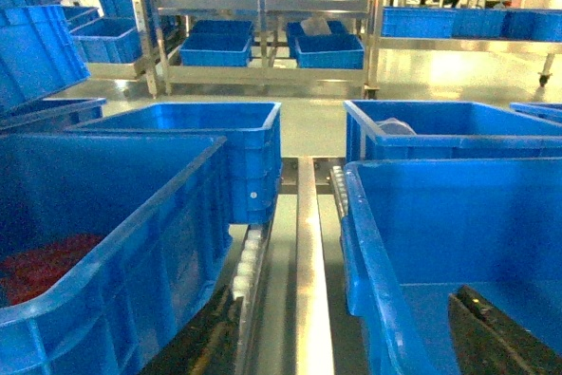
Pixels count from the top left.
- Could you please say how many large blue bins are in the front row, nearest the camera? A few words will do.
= Two blue bins
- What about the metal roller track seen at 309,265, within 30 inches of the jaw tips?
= Yes.
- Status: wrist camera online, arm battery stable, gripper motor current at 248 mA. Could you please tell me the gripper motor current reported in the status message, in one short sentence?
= The gripper motor current is 248 mA.
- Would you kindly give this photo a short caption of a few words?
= Blue bins beside roller tracks
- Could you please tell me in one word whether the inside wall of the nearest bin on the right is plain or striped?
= Plain
